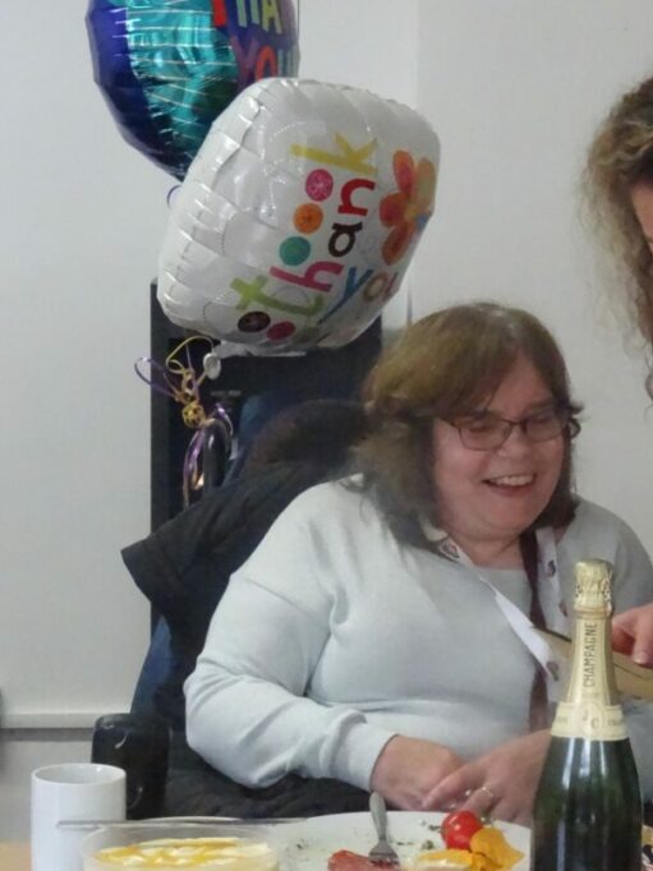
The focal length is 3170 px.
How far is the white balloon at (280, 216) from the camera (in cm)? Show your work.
Edge pixels: (168, 214), (433, 214)
True size ~ 26.7 cm
Size in pixels = 433 - 168 = 265 px
Depth = focal length * true size / size in pixels = 3170 * 26.7 / 265 = 319.4 cm
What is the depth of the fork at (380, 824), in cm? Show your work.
Edge pixels: (381, 795), (380, 866)
True size ~ 6.2 cm
Size in pixels = sqrt((381 - 380)**2 + (866 - 795)**2) = 71 px
Depth = focal length * true size / size in pixels = 3170 * 6.2 / 71 = 276.8 cm
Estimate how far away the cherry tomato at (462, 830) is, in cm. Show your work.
Edge pixels: (440, 826), (483, 826)
True size ~ 3.8 cm
Size in pixels = 483 - 440 = 43 px
Depth = focal length * true size / size in pixels = 3170 * 3.8 / 43 = 280.1 cm
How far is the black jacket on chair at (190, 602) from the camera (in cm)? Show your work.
Edge pixels: (245, 469), (286, 816)
True size ~ 35.8 cm
Size in pixels = sqrt((286 - 245)**2 + (816 - 469)**2) = 349 px
Depth = focal length * true size / size in pixels = 3170 * 35.8 / 349 = 325.2 cm
